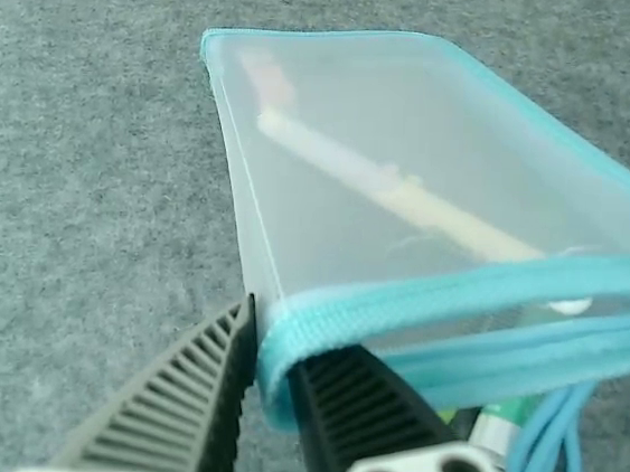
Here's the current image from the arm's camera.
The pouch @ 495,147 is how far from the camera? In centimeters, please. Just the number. 20.5
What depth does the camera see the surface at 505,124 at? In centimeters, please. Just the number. 21.3
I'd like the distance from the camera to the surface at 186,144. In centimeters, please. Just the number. 22.1
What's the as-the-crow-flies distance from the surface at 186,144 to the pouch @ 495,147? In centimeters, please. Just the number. 12.8
